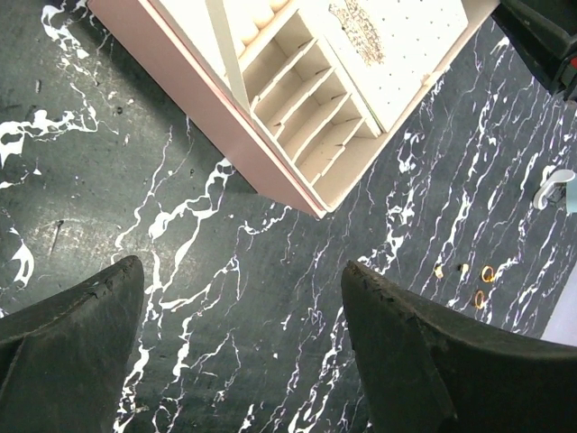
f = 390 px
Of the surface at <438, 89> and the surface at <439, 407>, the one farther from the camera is the surface at <438, 89>.
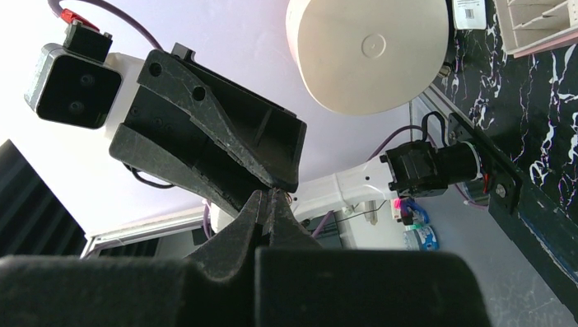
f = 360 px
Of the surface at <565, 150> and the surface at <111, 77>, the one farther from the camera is the surface at <565, 150>.
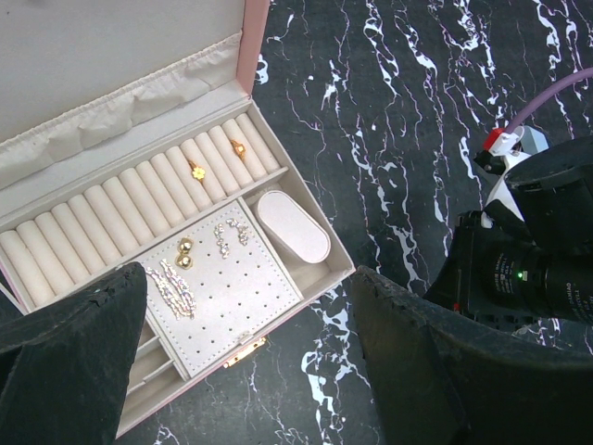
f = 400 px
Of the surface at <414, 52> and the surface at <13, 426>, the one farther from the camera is the surface at <414, 52>.
